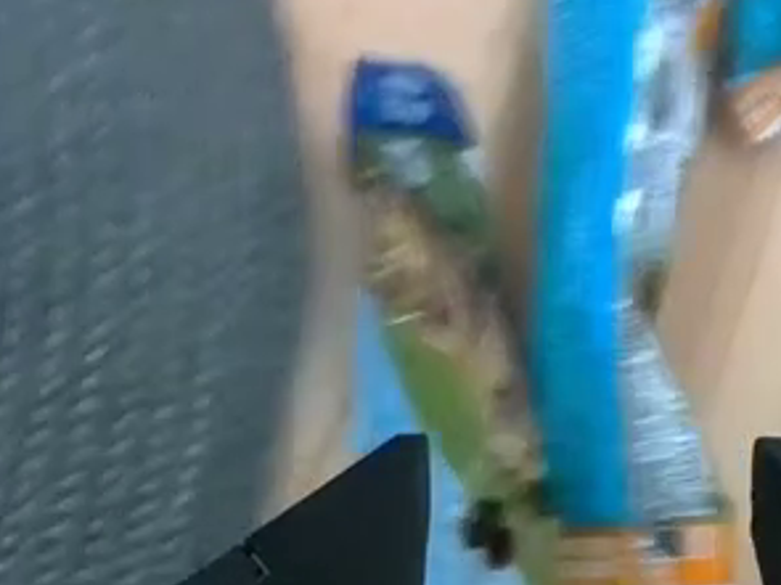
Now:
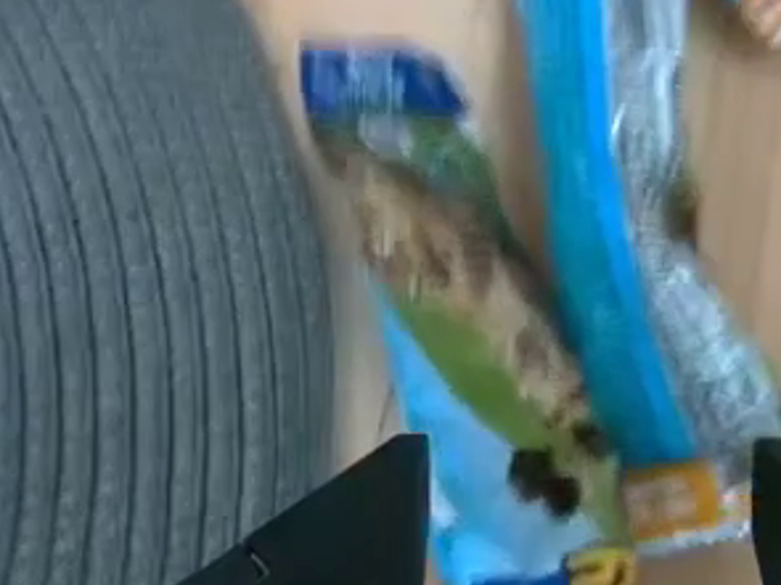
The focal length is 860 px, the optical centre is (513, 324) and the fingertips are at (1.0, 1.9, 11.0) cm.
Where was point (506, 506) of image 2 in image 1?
[450, 549]
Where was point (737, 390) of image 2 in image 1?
[680, 470]
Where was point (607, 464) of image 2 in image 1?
[550, 521]
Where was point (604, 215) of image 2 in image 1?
[593, 282]
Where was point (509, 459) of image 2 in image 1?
[465, 504]
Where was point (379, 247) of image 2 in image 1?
[382, 270]
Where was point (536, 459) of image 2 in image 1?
[487, 508]
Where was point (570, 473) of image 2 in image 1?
[514, 525]
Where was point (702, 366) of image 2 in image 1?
[654, 443]
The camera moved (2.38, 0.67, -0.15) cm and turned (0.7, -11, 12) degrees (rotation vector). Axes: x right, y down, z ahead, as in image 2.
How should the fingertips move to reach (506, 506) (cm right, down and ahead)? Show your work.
In image 1: (450, 549)
Lens distortion: small
Corrected for the turn = (450, 549) rotated by (-0.7, 11, -12) degrees = (665, 553)
Disparity in x = 665 - 506 = 159 px
Pixels from centre = 665 - 513 = 152 px
Depth = (focal length · move right - pixels from centre · move ahead) / disparity = (860 · 2.38 - 152 · (-0.15)) / 159 = (2046.8 - (-22.8)) / 159 = 2069.6 / 159 = 13.0 cm
Right of the camera = (x - centre x) · depth / focal length = (506 - 513) · 13.0 / 860 = -0.1 cm
Down from the camera = (y - centre y) · depth / focal length = (506 - 324) · 13.0 / 860 = 2.8 cm
From the fingertips = (right, down, depth) - fingertips = (-0.1, 2.8, 13.0) - (1.0, 1.9, 11.0) = (-1.1, 0.9, 2.0) cm
Between the fingers? no
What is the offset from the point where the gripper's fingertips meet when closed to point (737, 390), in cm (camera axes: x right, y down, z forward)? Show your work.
In image 1: (680, 470)
Lens distortion: small
Corrected for the turn = (680, 470) rotated by (-0.7, 11, -12) degrees = (890, 432)
Disparity in x = 890 - 737 = 153 px
Pixels from centre = 890 - 513 = 377 px
Depth = (focal length · move right - pixels from centre · move ahead) / disparity = (860 · 2.38 - 377 · (-0.15)) / 153 = (2046.8 - (-56.55)) / 153 = 2103.35 / 153 = 13.7 cm
Right of the camera = (x - centre x) · depth / focal length = (737 - 513) · 13.7 / 860 = 3.6 cm
Down from the camera = (y - centre y) · depth / focal length = (390 - 324) · 13.7 / 860 = 1.1 cm
From the fingertips = (right, down, depth) - fingertips = (3.6, 1.1, 13.7) - (1.0, 1.9, 11.0) = (2.6, -0.8, 2.7) cm
Between the fingers? no
